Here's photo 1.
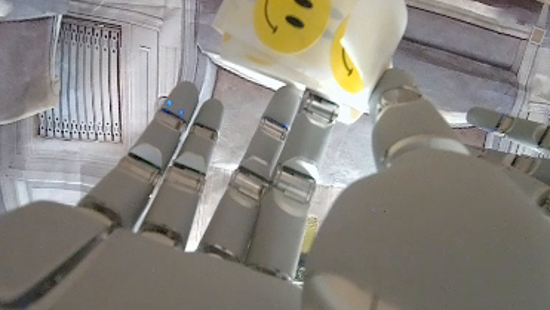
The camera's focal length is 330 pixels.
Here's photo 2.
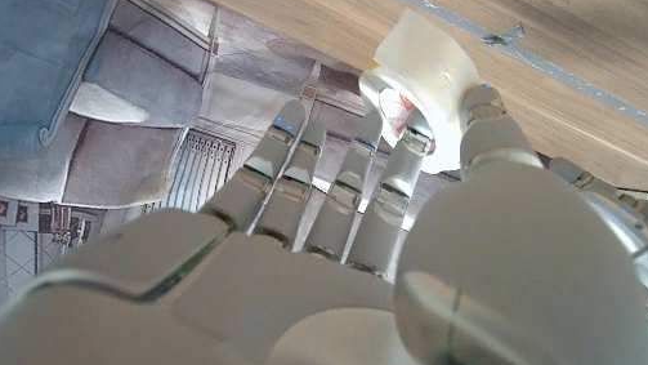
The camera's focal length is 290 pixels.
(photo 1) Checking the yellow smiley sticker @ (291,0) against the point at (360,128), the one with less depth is the yellow smiley sticker @ (291,0).
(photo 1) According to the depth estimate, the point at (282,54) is one hundred twenty-six millimetres from the camera.
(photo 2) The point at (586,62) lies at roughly two hundred forty-nine millimetres from the camera.
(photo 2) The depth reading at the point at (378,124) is one hundred forty-eight millimetres.
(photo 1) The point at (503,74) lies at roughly six hundred thirty-five millimetres from the camera.
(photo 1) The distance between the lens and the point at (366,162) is six hundred thirty-seven millimetres.
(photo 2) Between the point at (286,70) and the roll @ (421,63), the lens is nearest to the roll @ (421,63).
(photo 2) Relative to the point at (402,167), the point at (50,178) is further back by four hundred twenty-eight millimetres.
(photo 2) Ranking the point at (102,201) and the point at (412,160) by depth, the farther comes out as the point at (102,201).
